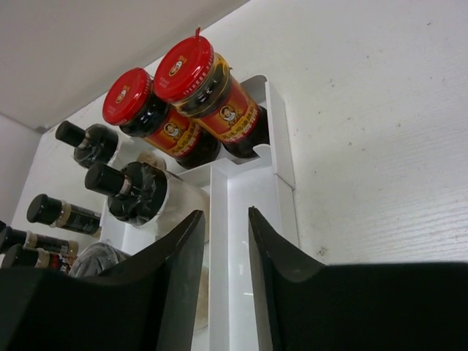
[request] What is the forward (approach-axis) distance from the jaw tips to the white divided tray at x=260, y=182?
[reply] 12.1cm
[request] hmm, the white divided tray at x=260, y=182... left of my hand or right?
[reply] right
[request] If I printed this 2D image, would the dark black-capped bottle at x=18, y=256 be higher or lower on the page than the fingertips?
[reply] lower
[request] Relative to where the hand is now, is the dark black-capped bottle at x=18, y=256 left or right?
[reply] left
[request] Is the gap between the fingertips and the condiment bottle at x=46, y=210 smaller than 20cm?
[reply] no
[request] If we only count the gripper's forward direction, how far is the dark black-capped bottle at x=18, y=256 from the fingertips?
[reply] 7.7cm
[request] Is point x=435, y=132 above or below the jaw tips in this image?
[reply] above
